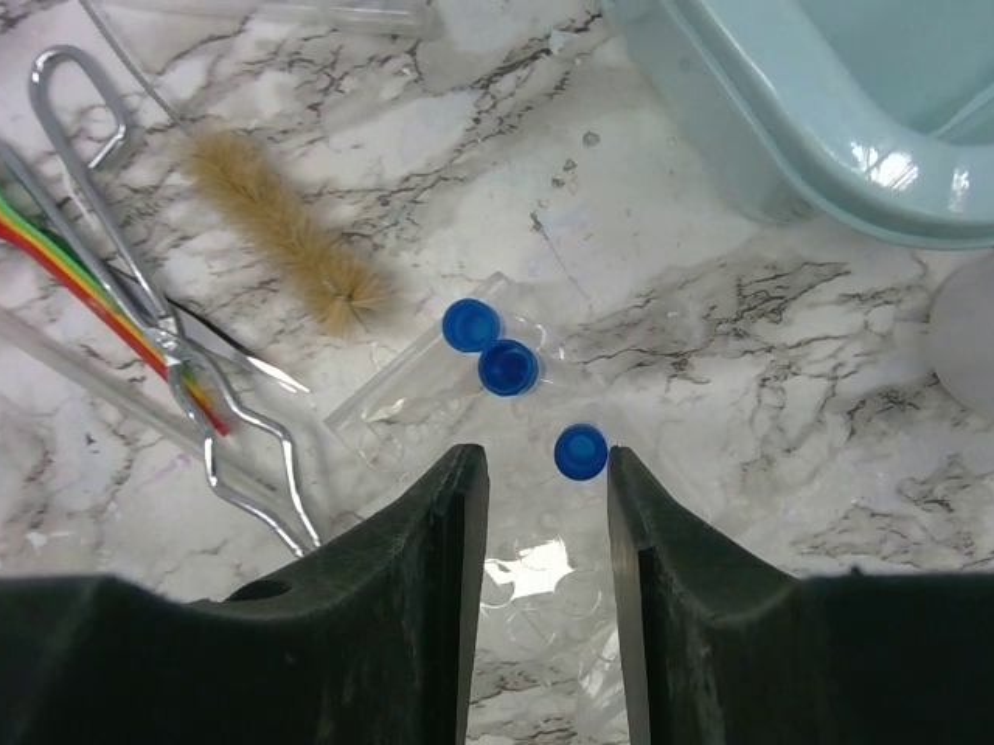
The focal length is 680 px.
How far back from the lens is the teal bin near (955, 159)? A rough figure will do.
92 millimetres
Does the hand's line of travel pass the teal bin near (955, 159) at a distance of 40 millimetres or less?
nope
